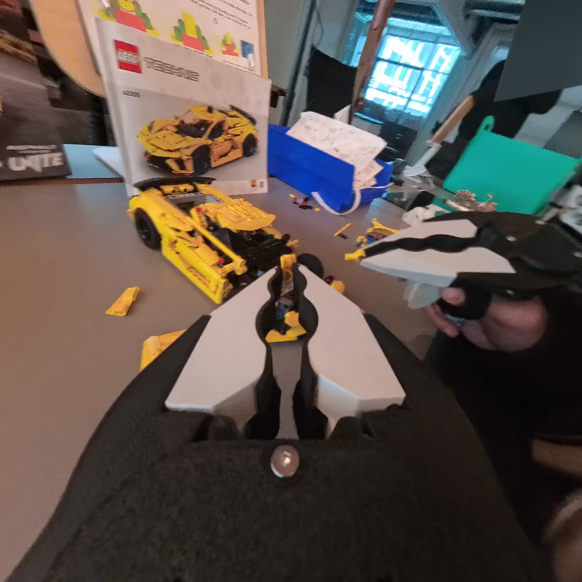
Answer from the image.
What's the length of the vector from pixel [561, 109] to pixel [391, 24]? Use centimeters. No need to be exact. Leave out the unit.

380

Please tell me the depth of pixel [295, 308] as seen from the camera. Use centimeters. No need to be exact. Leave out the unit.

24

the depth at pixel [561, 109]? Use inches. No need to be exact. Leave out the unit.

192

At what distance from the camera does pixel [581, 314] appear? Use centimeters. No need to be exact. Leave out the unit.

20

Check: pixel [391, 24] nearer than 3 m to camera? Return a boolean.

False

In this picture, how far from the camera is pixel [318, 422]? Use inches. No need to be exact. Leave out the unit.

7

